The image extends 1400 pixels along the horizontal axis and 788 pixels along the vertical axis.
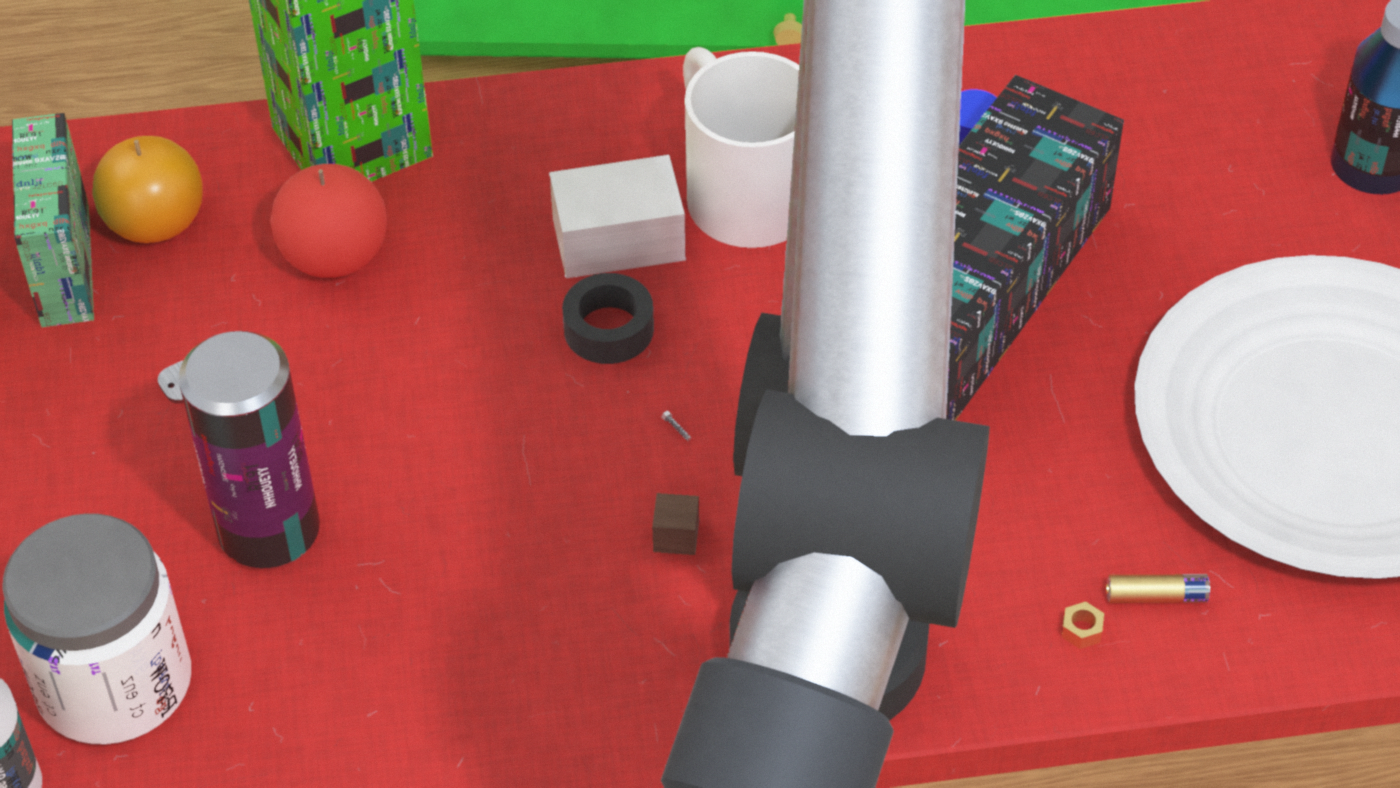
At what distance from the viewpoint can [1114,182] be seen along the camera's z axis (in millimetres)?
1532

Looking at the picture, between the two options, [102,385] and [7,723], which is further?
[102,385]

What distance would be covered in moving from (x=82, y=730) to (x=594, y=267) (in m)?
0.39

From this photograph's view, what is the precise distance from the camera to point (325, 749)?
4.353 ft

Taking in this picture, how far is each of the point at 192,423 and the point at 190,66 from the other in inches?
55.86

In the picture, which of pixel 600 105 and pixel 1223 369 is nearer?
pixel 1223 369

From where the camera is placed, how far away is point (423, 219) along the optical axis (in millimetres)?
1549

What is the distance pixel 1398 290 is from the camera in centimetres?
148.5

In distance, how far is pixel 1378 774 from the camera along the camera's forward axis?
7.046ft

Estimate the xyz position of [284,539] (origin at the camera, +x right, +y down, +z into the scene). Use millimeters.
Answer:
(-210, 74, 1376)

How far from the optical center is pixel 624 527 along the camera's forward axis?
4.626 ft

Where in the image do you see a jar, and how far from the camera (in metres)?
(96, 628), 1.259 metres

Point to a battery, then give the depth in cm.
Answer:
[1157, 588], 136.6 cm

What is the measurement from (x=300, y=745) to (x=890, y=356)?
0.49 m

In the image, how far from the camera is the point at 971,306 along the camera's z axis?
1407 mm

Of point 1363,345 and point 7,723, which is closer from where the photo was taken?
point 7,723

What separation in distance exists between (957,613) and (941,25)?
8.33 inches

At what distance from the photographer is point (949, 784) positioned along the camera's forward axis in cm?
214.6

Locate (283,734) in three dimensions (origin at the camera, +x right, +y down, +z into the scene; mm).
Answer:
(-204, 167, 1333)
